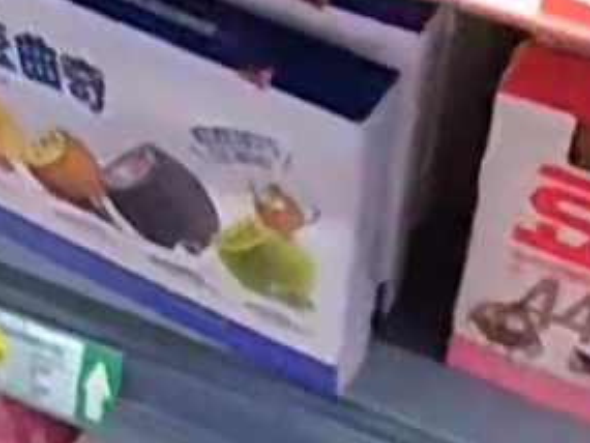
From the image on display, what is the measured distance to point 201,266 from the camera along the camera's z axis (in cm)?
52.2

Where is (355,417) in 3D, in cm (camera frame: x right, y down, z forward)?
(2.3, 7.4, 54.1)

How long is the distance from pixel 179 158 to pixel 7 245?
128 mm

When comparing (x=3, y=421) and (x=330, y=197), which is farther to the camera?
(x=3, y=421)

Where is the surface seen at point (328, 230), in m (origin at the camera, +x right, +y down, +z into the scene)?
(0.011, 0.003, 0.479)

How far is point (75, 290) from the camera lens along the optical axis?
0.569 meters

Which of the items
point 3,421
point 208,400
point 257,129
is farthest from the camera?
point 3,421

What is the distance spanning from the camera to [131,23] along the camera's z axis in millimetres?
465

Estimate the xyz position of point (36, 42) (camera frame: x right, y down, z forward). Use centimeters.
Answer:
(-8.9, -6.1, 48.9)

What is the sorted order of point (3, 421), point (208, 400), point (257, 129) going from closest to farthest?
1. point (257, 129)
2. point (208, 400)
3. point (3, 421)

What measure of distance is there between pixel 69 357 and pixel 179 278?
69 mm

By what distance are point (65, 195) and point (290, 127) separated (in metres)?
0.129

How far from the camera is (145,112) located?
1.580 ft

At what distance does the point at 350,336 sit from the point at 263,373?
37 millimetres

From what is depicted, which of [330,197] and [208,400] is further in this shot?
[208,400]

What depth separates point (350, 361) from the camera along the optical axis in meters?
0.543

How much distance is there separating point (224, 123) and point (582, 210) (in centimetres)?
11.6

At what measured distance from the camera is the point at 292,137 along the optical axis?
44.9 centimetres

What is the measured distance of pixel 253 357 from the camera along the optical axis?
0.541 metres

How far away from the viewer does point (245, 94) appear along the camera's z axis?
1.476 ft

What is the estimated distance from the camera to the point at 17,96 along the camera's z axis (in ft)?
1.692

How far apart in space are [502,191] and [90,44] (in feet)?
0.470
